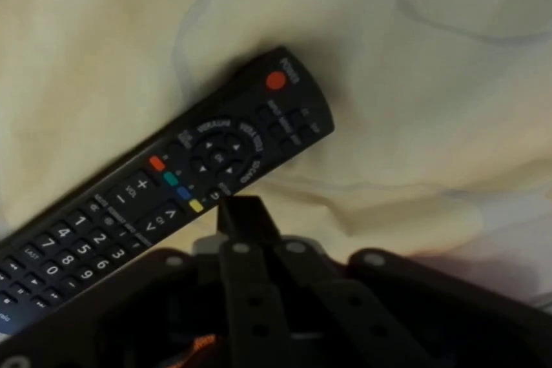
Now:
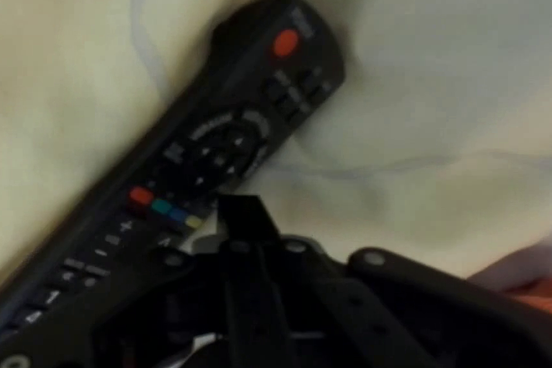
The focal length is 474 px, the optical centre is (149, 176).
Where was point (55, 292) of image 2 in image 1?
[83, 217]
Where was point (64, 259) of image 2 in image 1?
[94, 194]
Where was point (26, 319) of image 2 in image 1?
[59, 231]
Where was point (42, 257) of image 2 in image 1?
[82, 194]
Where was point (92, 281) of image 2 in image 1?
[110, 221]
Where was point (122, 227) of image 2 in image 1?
[139, 184]
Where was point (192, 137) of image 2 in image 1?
[198, 129]
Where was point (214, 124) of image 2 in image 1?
[216, 124]
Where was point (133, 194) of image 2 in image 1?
[151, 160]
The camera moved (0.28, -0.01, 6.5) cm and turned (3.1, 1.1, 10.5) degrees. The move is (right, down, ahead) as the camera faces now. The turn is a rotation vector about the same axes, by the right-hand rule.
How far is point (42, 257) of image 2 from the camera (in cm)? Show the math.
Same point in image 1: (82, 194)
Lens distortion: small
With the camera's turn undone = (82, 194) rotated by (-3.1, -1.1, -10.5) degrees = (79, 233)
Parallax in x = 79 - 42 = 37 px
Pixels from centre = 79 - 149 = -70 px
Depth = (focal length * move right - pixels from centre * move ahead) / parallax = (474 * 0.28 - (-70) * 6.5) / 37 = (132.72 - (-455)) / 37 = 587.72 / 37 = 15.9 cm
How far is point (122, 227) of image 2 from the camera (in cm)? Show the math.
Same point in image 1: (139, 184)
Lens distortion: small
With the camera's turn undone = (139, 184) rotated by (-3.1, -1.1, -10.5) degrees = (134, 212)
Parallax in y = 212 - 227 = -15 px
Pixels from centre = 212 - 176 = 36 px
Depth = (focal length * move down - pixels from centre * move ahead) / parallax = (474 * (-0.01) - 36 * 6.5) / (-15) = (-4.74 - 234) / (-15) = -238.74 / (-15) = 15.9 cm
